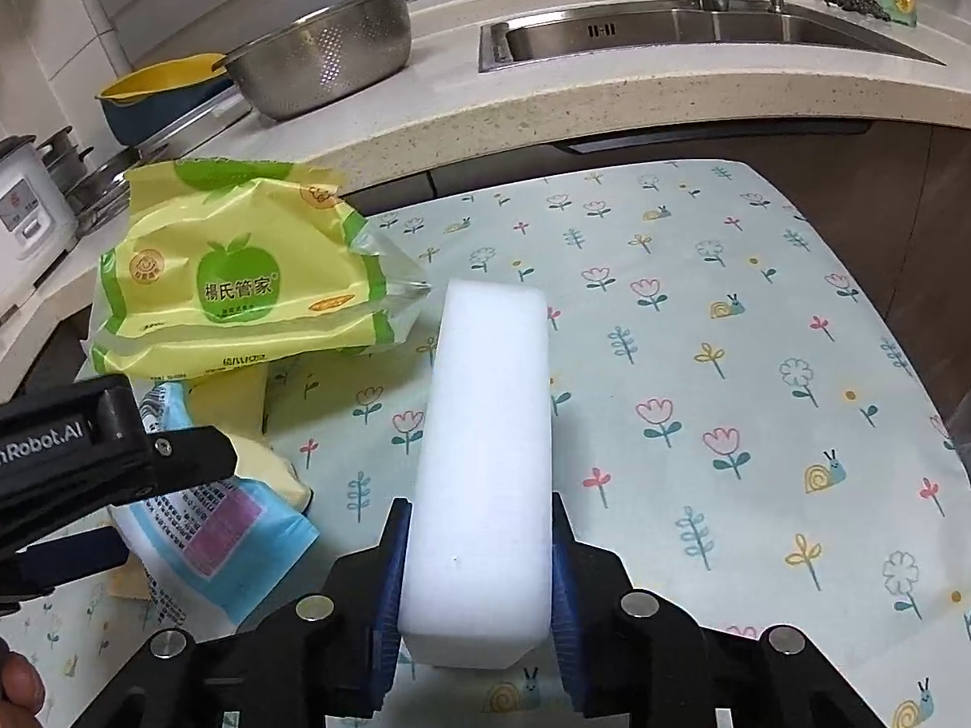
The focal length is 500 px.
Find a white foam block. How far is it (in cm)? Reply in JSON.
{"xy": [485, 460], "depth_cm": 11.2}
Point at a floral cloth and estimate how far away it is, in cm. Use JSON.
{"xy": [754, 374], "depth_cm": 18.8}
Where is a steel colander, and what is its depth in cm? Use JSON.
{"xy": [323, 53], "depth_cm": 43.1}
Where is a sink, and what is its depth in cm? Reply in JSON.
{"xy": [699, 25], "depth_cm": 58.2}
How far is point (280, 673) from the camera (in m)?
0.06
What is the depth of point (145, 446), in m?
0.10
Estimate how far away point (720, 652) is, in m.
0.07
